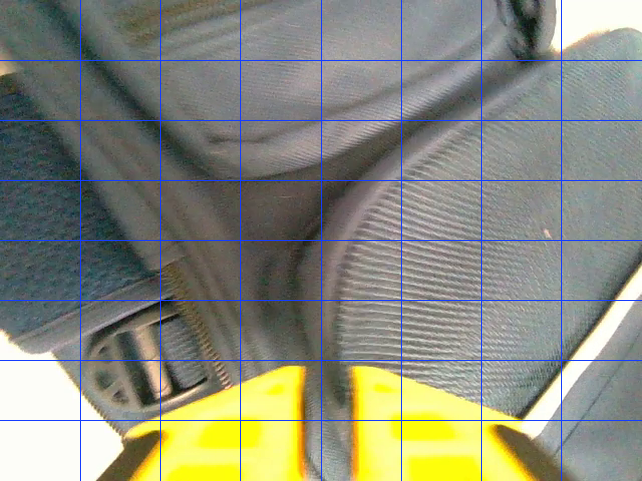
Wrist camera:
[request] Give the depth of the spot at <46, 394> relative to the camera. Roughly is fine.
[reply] Judging by eye, the spot at <46, 394> is 5 in from the camera.
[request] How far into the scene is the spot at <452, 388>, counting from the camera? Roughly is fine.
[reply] The range from the camera to the spot at <452, 388> is 5 in.
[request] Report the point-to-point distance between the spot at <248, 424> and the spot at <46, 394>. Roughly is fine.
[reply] Straight-line distance, the spot at <248, 424> to the spot at <46, 394>: 4 in.
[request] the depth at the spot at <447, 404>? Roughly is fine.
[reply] The spot at <447, 404> is at a depth of 3 in.
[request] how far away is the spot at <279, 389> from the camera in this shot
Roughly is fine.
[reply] Relative to the camera, the spot at <279, 389> sits at a depth of 3 in.
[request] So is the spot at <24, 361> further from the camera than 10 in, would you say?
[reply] nope
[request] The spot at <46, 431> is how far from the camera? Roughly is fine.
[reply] The range from the camera to the spot at <46, 431> is 5 in.
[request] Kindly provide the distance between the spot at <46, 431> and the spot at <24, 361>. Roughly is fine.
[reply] A straight line from the spot at <46, 431> to the spot at <24, 361> would be 1 in long.
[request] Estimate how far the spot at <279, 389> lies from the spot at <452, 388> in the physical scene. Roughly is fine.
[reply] The spot at <452, 388> and the spot at <279, 389> sit about 3 in from each other.
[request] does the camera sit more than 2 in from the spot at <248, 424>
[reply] yep
